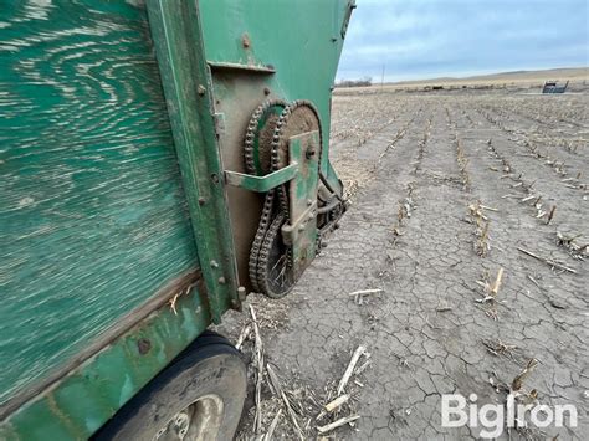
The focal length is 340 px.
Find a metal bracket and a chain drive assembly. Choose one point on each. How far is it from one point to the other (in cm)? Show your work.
Metal bracket: pixel (303, 200), depth ≈ 113.1 cm
Chain drive assembly: pixel (276, 201), depth ≈ 107.2 cm
Offset in the image plane ≈ 8.8 cm
Depth offset = 113.1 − 107.2 = 5.9 cm
Total distance = √(offset in the image plane² + depth offset²) = √(8.8² + 5.9²) = 10.6 cm
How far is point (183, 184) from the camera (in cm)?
72.5
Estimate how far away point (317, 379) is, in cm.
142.5
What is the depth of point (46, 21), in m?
0.51
